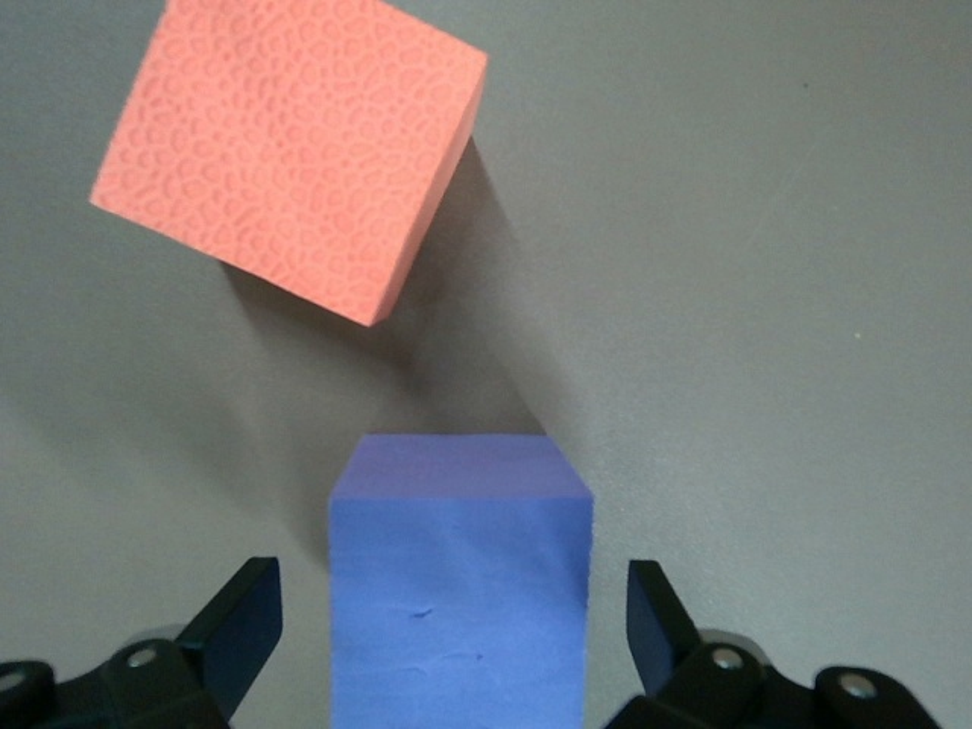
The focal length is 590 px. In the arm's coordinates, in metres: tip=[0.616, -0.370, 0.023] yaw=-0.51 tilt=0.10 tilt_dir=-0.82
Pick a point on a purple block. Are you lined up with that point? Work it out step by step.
Purple block: at (457, 585)
Going straight down, the gripper lands at: (453, 593)
Gap right in the image ≈ 0.000 m
Gap up in the image ≈ 0.016 m
Image right, in the arm's axes = (cos(yaw), sin(yaw)) = (cos(-0.51), sin(-0.51)) = (0.873, -0.488)
Image up, in the arm's axes = (-sin(yaw), cos(yaw)) = (0.488, 0.873)
Move = gap right * image right + gap up * image up = 0.000 * (0.873, -0.488) + 0.016 * (0.488, 0.873) = (0.008, 0.014) m
Goal = tip + move = (0.616, -0.370) + (0.008, 0.014) = (0.624, -0.356) m
Length of the move = sqrt(0.008^2 + 0.014^2) = 0.016 m
Lined up (within 0.02 m)? 0.016 < 0.02, so yes
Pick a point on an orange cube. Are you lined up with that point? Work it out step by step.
Orange cube: at (289, 149)
Going straight down, the gripper lands at: (453, 593)
Gap right in the image ≈ -0.031 m
Gap up in the image ≈ 0.111 m
Image right, in the arm's axes = (cos(yaw), sin(yaw)) = (cos(-0.51), sin(-0.51)) = (0.873, -0.488)
Image up, in the arm's axes = (-sin(yaw), cos(yaw)) = (0.488, 0.873)
Move = gap right * image right + gap up * image up = -0.031 * (0.873, -0.488) + 0.111 * (0.488, 0.873) = (0.027, 0.112) m
Goal = tip + move = (0.616, -0.370) + (0.027, 0.112) = (0.643, -0.258) m
Length of the move = sqrt(0.027^2 + 0.112^2) = 0.115 m
Lined up (within 0.02 m)? 0.115 >= 0.02, so no
